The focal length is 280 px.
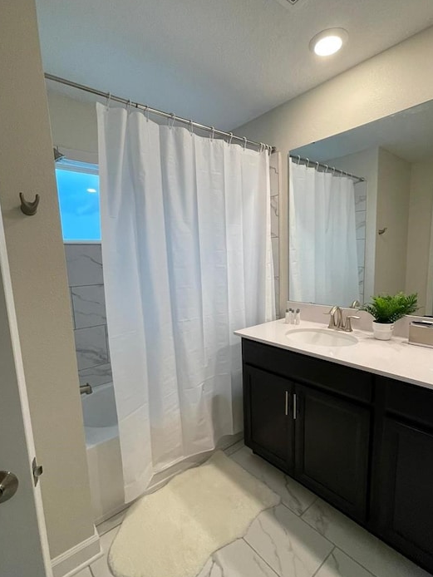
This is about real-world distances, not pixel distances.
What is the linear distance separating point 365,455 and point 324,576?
0.54 m

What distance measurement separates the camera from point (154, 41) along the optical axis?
4.73 feet

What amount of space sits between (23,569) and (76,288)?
1.69 meters

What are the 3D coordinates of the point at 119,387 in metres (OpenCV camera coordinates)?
(-0.49, 0.51, 1.43)

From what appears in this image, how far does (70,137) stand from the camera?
76.3 inches

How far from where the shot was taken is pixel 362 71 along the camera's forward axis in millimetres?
1608

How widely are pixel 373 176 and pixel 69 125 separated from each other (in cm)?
193

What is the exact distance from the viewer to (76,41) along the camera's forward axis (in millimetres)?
1455

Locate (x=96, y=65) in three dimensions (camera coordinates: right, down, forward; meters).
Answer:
(-0.64, -1.20, 1.63)

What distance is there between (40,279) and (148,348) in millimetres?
662

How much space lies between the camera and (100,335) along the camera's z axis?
2150mm

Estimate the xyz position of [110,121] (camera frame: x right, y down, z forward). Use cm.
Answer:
(-49, -78, 140)

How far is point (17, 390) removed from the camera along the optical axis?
1.85 feet

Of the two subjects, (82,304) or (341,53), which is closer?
(341,53)

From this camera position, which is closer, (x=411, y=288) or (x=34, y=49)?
(x=34, y=49)

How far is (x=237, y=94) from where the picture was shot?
1.90 metres

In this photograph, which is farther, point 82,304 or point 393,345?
point 82,304

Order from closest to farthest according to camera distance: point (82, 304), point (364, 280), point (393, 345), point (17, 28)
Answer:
point (17, 28) < point (393, 345) < point (364, 280) < point (82, 304)

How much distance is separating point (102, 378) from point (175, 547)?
1.24 metres

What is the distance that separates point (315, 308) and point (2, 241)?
179cm

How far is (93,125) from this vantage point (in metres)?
2.05

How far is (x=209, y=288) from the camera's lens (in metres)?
1.76

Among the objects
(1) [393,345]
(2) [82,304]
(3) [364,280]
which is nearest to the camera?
(1) [393,345]
